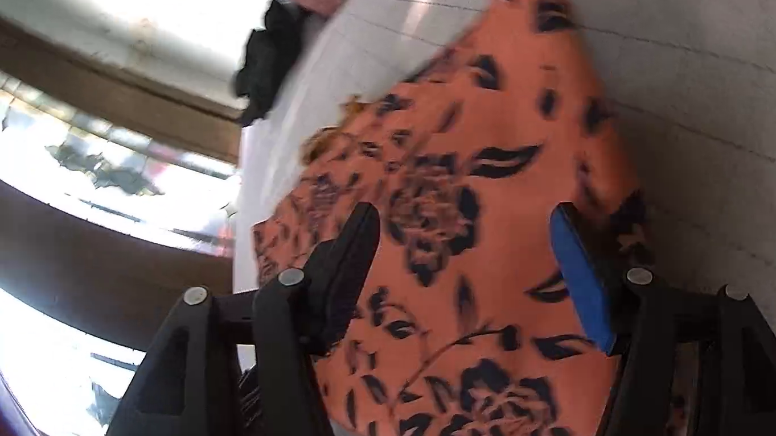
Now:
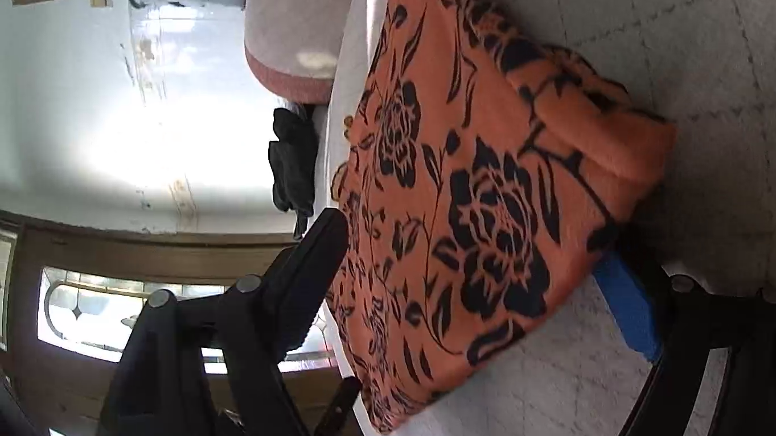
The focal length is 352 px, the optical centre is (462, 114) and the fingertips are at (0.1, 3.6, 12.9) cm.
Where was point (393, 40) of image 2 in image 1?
[460, 87]
